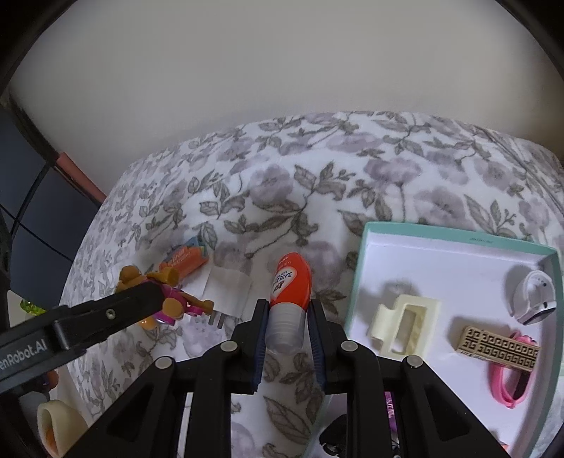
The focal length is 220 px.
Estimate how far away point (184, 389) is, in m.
0.062
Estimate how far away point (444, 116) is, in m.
0.243
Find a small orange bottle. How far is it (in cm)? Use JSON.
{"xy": [290, 293], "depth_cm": 11.4}
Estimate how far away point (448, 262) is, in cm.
15.5
